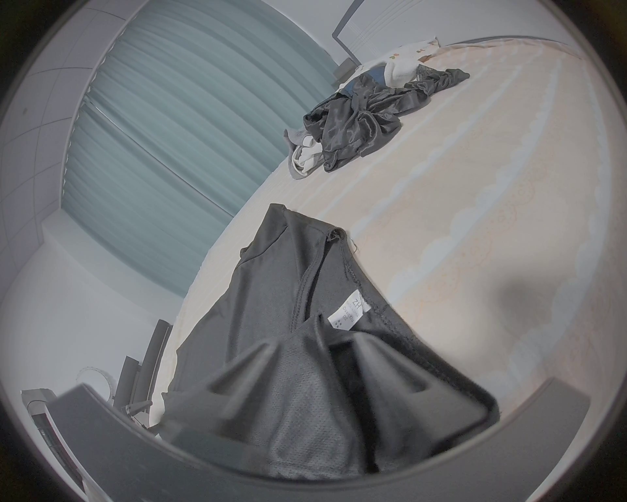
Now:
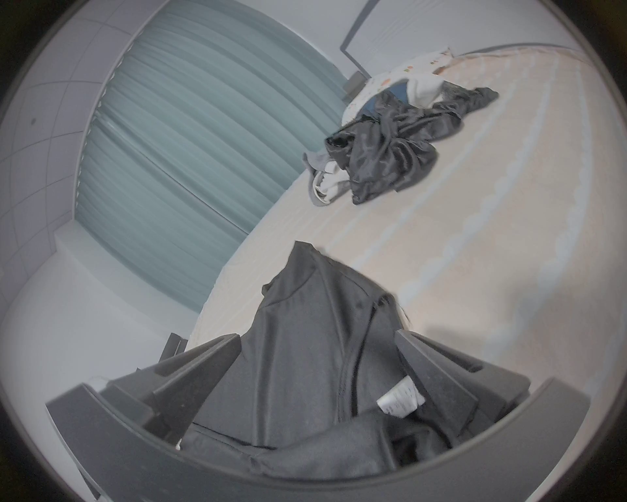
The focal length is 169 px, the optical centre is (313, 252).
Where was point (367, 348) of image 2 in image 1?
[320, 277]
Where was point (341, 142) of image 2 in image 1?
[317, 117]
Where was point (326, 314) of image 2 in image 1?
[290, 258]
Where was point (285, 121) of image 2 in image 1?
[274, 105]
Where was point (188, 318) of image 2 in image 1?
[175, 304]
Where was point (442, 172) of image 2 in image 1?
[402, 137]
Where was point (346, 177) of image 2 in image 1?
[321, 149]
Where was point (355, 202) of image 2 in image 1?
[326, 169]
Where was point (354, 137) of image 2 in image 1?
[327, 112]
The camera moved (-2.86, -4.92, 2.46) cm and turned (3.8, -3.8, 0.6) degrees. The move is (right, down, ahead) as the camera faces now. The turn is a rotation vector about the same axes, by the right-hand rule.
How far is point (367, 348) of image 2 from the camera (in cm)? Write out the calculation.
Same point in image 1: (320, 277)
Lens distortion: too large to triangulate
Depth by eye ≈ 12.9 cm
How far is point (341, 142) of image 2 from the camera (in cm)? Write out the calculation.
Same point in image 1: (317, 117)
Lens distortion: too large to triangulate
Depth by eye ≈ 29.3 cm
